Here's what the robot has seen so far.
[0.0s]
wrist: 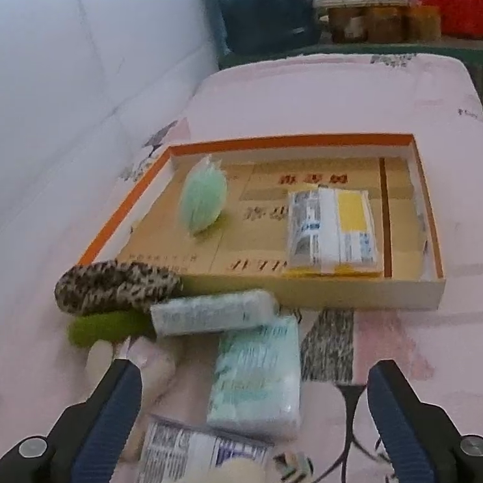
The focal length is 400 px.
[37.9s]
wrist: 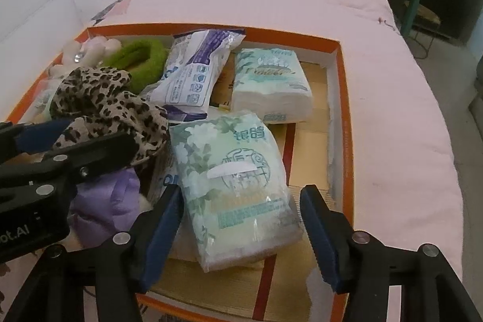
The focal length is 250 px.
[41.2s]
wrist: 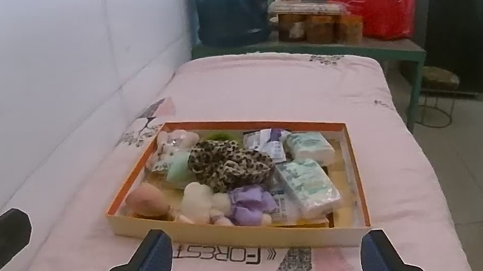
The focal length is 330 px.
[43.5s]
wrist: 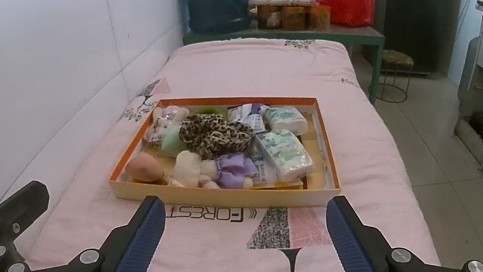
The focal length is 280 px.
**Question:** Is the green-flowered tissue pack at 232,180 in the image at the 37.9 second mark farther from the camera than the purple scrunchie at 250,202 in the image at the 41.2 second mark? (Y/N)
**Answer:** N

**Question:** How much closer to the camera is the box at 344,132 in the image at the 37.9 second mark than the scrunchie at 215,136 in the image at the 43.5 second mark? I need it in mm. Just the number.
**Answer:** 200

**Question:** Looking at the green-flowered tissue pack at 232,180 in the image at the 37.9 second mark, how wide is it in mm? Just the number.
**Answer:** 52

